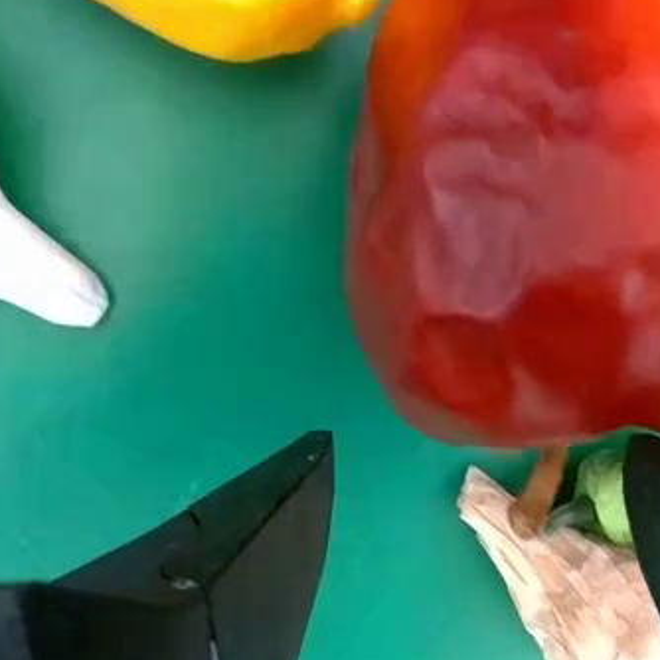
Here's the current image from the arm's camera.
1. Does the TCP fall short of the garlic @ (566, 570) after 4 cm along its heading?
no
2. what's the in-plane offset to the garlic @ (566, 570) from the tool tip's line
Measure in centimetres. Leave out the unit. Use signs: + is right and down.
[2.6, 3.9]
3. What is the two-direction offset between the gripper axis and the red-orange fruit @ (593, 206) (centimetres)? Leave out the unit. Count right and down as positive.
[1.4, -4.5]
